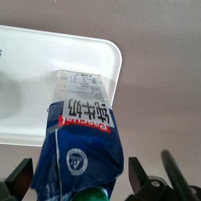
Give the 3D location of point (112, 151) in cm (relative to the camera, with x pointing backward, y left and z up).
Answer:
(-12.3, -0.9, -3.9)

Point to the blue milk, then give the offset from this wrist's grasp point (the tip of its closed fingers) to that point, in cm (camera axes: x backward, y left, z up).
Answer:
(82, 138), offset (4.0, -0.6, 3.2)

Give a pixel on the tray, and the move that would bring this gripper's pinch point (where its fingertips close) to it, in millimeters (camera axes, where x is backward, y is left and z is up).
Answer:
(40, 50), offset (-84, 73, 138)

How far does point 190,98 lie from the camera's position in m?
0.324

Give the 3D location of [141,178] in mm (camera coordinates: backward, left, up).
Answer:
(-115, -29, -55)

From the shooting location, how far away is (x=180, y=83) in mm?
306

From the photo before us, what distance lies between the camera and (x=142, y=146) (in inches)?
14.63

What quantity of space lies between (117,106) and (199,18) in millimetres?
192

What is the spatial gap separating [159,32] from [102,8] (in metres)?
0.097

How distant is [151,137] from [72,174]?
0.291 metres

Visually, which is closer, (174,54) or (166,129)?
(174,54)

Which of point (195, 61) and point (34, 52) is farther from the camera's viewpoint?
point (195, 61)

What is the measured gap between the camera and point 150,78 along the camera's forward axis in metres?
0.295

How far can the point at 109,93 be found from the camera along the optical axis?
29.4 cm

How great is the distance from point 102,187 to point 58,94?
0.369 feet

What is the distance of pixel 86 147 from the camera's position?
119mm

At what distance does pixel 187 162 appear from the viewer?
1.361 ft

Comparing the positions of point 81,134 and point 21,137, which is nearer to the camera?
point 81,134

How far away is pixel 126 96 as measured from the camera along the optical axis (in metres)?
0.307
